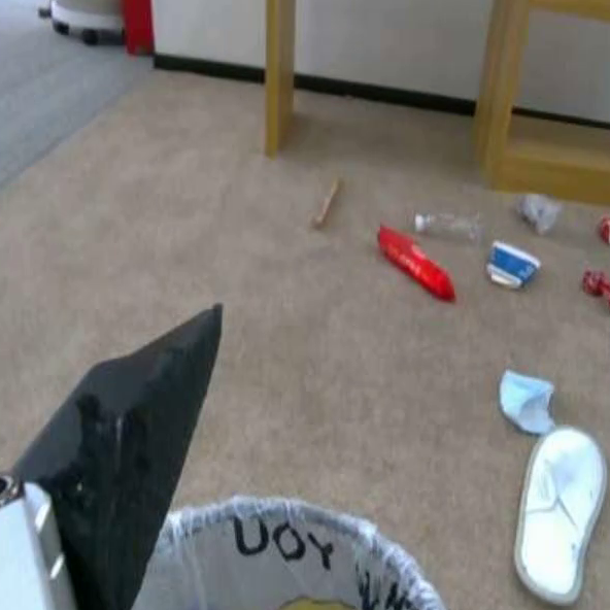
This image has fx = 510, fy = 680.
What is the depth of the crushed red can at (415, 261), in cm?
110.2
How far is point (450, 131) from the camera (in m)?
1.859
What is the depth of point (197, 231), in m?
1.128
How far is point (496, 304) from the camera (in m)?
1.067
